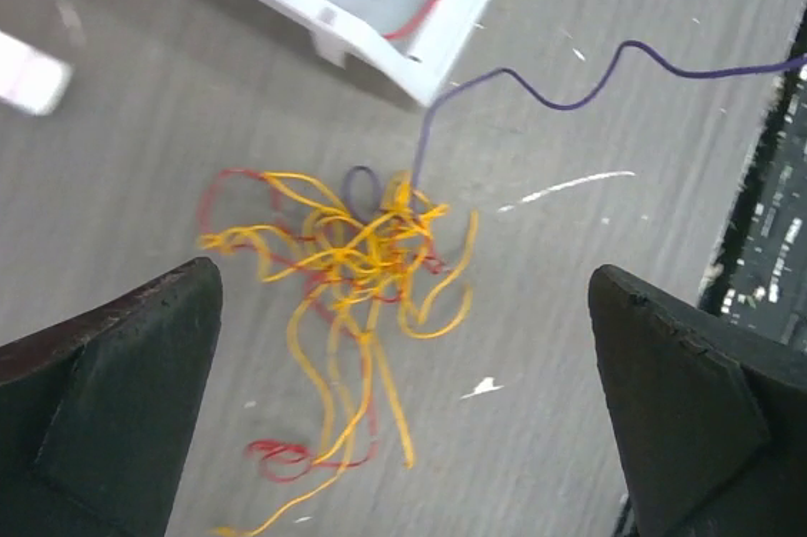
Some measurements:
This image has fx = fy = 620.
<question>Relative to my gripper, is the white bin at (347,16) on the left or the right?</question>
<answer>left</answer>
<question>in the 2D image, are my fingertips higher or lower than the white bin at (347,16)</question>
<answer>lower</answer>
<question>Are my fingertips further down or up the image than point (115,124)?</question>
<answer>down</answer>
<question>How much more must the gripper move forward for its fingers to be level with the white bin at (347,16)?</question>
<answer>5.4 in</answer>
